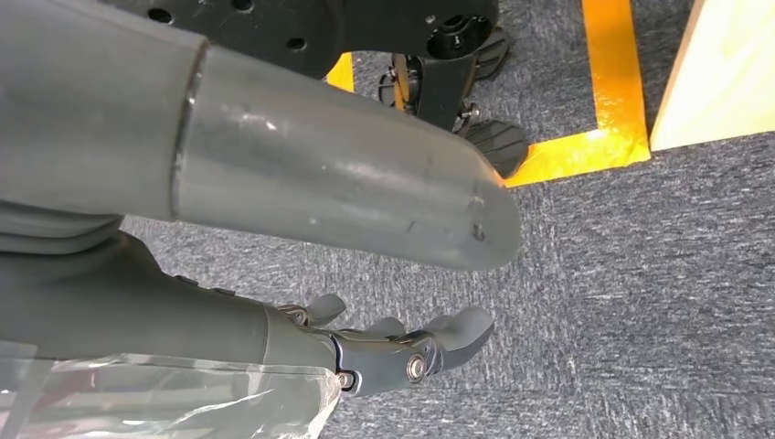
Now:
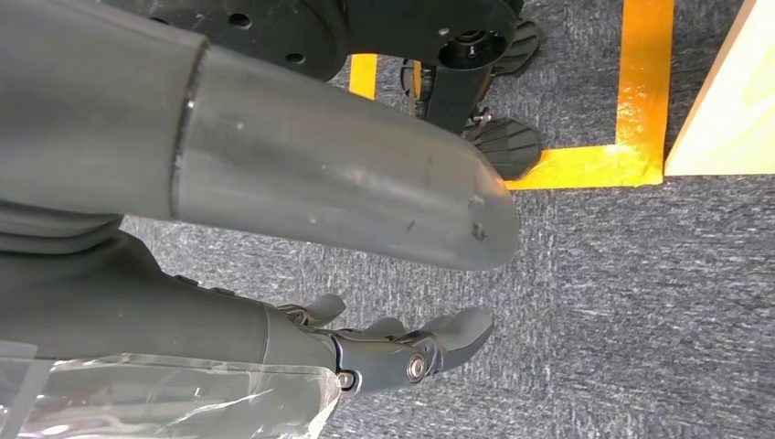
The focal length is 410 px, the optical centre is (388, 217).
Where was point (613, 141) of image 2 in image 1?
[596, 126]
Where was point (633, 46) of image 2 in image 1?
[598, 35]
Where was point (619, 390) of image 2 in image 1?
[648, 372]
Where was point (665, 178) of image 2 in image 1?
[653, 154]
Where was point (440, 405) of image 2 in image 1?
[467, 419]
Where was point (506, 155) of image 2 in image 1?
[494, 155]
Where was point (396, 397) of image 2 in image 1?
[420, 419]
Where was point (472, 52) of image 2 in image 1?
[458, 42]
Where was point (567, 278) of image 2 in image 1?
[575, 266]
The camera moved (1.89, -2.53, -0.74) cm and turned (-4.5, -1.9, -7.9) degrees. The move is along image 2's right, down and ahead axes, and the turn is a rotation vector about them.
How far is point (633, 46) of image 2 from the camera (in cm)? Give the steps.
Match in image 1: (598, 35)
Lens distortion: small
Corrected for the turn = (598, 35) rotated by (4.5, 1.9, 7.9) degrees = (650, 25)
Parallax in y = 25 - 46 = -21 px
Pixels from centre = 25 - 217 = -192 px
Depth = (focal length * move down - pixels from centre * move ahead) / parallax = (410 * (-2.53) - (-192) * (-0.74)) / (-21) = (-1037.3 - 142.08) / (-21) = -1179.38 / (-21) = 56.2 cm
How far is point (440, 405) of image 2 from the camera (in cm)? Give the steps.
Match in image 1: (467, 419)
Lens distortion: small
Corrected for the turn = (467, 419) rotated by (4.5, 1.9, 7.9) degrees = (453, 391)
Parallax in y = 391 - 405 = -14 px
Pixels from centre = 391 - 217 = 174 px
Depth = (focal length * move down - pixels from centre * move ahead) / parallax = (410 * (-2.53) - 174 * (-0.74)) / (-14) = (-1037.3 - (-128.76)) / (-14) = -908.54 / (-14) = 64.9 cm
